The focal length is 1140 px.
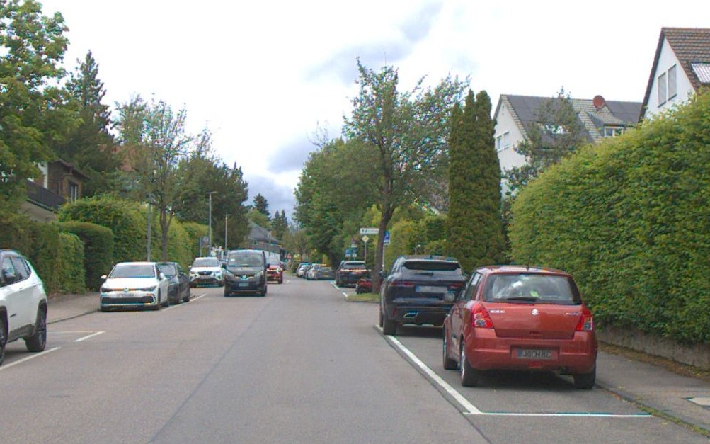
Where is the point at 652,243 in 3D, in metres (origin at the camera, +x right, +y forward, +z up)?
(4.42, 16.99, -0.30)

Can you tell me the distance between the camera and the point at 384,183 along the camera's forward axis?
4961cm

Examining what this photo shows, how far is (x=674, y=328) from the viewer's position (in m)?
16.3

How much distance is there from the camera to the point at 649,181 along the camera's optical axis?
16.7 metres

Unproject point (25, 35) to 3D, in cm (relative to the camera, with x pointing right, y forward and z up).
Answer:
(-1040, 3629, 562)

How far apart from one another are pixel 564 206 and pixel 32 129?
59.9ft

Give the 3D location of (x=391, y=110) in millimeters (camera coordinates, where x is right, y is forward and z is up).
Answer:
(1405, 44665, 4139)

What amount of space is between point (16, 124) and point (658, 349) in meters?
22.0

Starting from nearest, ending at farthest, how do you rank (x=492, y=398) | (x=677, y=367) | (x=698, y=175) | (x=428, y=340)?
(x=492, y=398) → (x=698, y=175) → (x=677, y=367) → (x=428, y=340)

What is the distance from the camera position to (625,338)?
20127 millimetres

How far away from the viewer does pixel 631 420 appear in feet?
37.4

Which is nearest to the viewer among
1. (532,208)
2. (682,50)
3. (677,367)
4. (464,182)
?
(677,367)

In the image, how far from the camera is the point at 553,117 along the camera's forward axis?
4443 centimetres

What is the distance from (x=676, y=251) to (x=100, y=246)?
3567 centimetres

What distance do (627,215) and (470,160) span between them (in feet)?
80.0

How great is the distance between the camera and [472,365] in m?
14.2

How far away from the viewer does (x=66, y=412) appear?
11.5 metres

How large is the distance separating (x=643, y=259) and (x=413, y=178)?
28.0 meters

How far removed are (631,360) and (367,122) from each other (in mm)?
29382

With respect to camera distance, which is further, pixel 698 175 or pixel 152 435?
pixel 698 175

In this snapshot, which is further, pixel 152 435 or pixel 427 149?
pixel 427 149

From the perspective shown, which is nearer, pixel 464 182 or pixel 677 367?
pixel 677 367

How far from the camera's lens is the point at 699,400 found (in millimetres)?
12531
